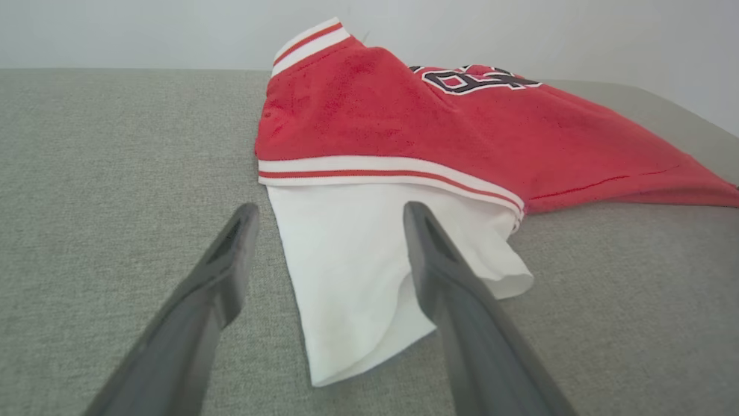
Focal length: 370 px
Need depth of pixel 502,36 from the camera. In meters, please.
0.627 meters
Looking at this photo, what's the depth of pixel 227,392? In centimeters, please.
13.6 centimeters
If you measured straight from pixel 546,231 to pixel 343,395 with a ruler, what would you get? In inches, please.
6.7 inches
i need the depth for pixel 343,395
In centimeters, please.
14.7 centimeters
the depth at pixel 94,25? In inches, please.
16.5 inches
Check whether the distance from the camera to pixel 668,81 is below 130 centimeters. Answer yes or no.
Yes
